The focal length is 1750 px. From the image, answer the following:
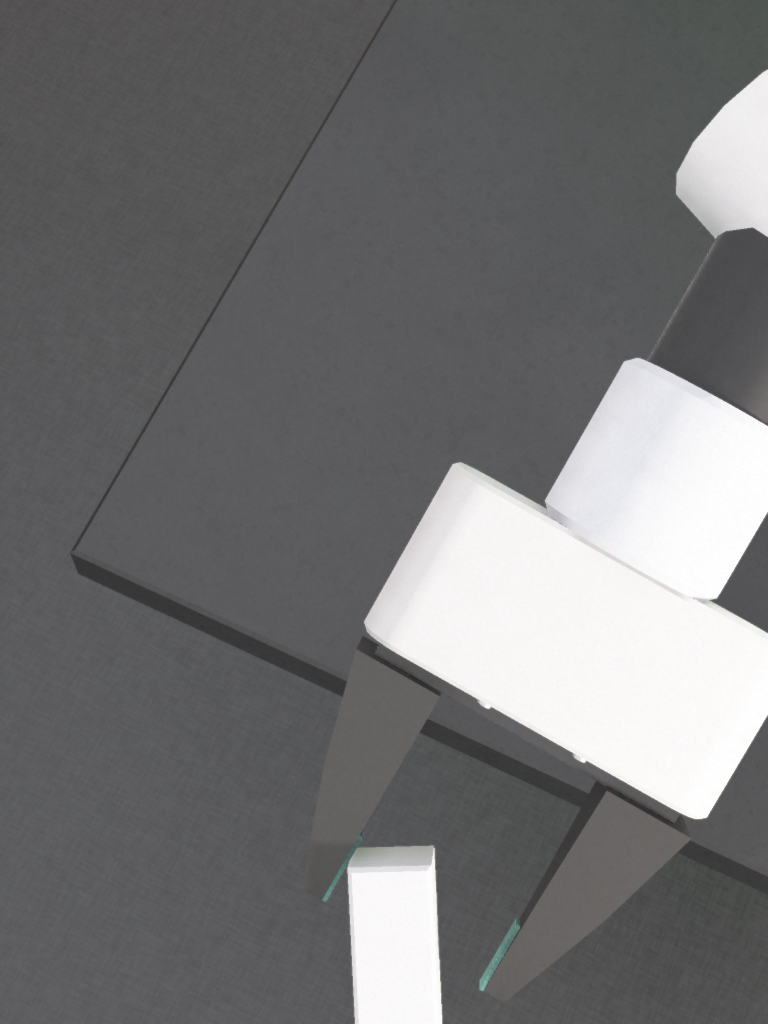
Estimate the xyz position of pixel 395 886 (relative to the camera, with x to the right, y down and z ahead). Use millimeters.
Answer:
(4, 119, 555)

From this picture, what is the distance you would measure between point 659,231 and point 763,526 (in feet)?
0.51

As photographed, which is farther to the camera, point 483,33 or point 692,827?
point 483,33

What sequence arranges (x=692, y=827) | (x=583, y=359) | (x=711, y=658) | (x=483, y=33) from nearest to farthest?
1. (x=711, y=658)
2. (x=692, y=827)
3. (x=583, y=359)
4. (x=483, y=33)

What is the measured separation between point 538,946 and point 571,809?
3.108 ft

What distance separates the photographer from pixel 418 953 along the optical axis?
1.826ft

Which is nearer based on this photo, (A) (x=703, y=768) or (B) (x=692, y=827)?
(A) (x=703, y=768)

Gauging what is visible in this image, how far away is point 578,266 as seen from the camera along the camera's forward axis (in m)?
0.83

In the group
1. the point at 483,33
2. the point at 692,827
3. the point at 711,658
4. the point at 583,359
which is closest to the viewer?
the point at 711,658

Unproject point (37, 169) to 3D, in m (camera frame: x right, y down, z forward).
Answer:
(-0.341, -0.337, 1.728)

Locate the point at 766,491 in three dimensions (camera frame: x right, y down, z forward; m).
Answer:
(0.116, -0.006, 0.533)

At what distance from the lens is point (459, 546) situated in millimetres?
538

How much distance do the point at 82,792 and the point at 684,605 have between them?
3.405 ft

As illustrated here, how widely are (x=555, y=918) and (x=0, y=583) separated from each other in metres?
1.08

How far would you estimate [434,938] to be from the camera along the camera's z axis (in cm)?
55.7

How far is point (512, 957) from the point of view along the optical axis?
1.846 ft

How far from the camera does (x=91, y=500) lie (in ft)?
5.23

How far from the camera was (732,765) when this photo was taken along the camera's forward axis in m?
0.54

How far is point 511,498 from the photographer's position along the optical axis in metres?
0.54

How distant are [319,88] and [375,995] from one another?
134.9cm

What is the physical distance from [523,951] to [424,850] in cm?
4.5

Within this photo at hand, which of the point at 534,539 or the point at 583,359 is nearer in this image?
the point at 534,539

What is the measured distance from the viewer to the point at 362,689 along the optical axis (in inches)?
21.73
